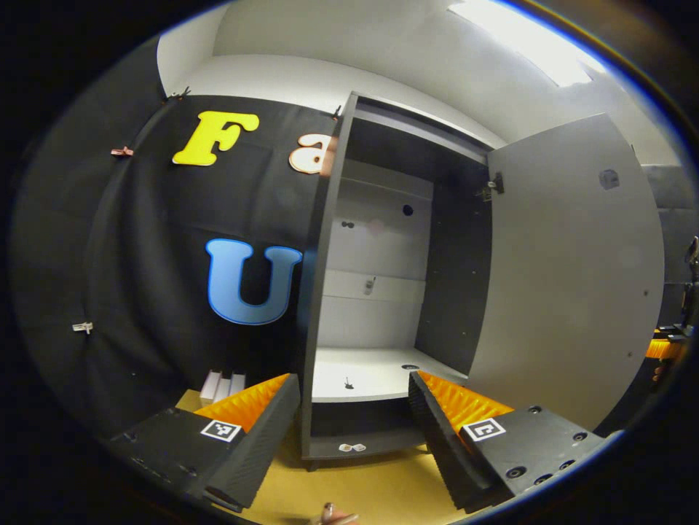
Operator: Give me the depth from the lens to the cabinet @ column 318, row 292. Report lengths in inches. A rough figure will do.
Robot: 12 inches
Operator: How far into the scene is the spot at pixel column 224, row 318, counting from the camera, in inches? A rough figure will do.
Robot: 25 inches
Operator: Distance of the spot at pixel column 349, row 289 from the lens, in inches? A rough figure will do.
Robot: 25 inches
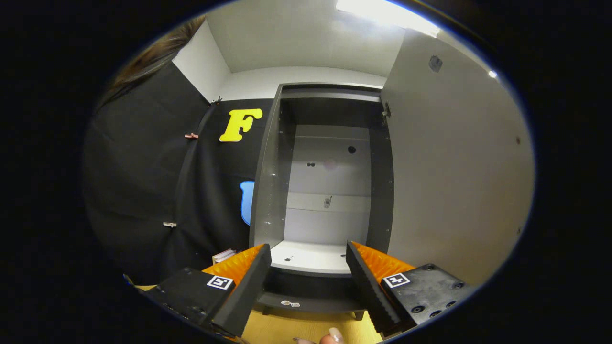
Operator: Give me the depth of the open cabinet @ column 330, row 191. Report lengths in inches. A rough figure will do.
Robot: 25 inches
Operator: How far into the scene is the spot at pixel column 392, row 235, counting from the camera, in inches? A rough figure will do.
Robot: 13 inches
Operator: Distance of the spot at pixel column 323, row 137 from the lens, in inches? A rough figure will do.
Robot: 27 inches
